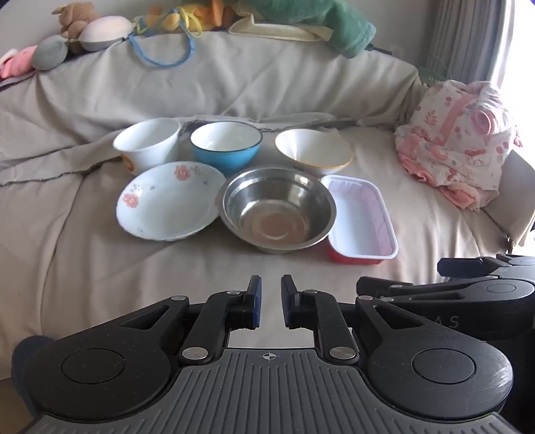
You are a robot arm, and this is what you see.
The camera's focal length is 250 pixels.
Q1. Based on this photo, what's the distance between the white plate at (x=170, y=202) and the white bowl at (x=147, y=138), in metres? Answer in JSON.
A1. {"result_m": 0.202}

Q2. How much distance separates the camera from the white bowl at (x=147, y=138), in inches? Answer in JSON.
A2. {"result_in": 19.4}

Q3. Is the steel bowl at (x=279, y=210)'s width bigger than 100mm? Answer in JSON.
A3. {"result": true}

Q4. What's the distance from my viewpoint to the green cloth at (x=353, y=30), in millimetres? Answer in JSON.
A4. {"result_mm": 511}

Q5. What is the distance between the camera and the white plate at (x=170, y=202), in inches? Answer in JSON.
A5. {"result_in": 16.1}

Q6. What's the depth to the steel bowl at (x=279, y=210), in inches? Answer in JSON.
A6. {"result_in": 16.4}

